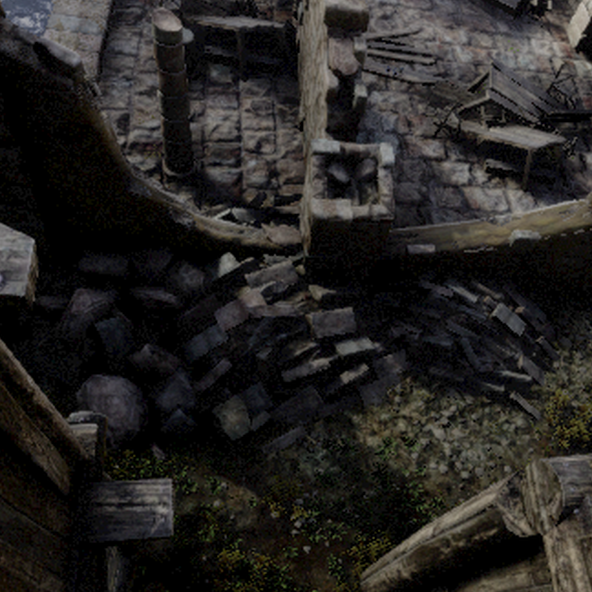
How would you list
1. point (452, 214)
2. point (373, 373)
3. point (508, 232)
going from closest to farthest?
point (373, 373), point (508, 232), point (452, 214)

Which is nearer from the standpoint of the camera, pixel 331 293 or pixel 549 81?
pixel 331 293

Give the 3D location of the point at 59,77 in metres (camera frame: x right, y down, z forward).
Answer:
(-3.01, -2.78, 8.49)

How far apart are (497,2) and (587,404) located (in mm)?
14138

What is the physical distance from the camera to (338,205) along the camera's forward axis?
998cm

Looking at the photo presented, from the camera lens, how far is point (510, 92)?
15.6 meters

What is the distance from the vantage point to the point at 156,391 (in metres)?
9.73

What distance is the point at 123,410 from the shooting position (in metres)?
9.23

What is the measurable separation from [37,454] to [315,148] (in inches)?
302

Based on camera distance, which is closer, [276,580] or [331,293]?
[276,580]

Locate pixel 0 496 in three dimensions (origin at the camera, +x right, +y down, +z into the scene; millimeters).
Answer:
(-1484, 1040, 3102)

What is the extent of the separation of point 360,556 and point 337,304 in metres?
4.53

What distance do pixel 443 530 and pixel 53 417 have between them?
3.62 m

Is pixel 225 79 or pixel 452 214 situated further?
pixel 225 79

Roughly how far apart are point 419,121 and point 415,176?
2104 millimetres

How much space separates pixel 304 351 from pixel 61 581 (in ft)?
21.6

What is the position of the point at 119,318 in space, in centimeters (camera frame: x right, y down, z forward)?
(-279, 44, 997)

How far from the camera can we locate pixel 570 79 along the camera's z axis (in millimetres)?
17699

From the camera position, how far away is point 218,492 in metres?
8.89

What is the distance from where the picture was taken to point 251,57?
52.0 feet

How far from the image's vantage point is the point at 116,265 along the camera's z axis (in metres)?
10.4

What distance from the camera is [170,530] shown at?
4.43 meters

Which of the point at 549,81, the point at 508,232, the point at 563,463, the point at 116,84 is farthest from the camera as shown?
the point at 549,81
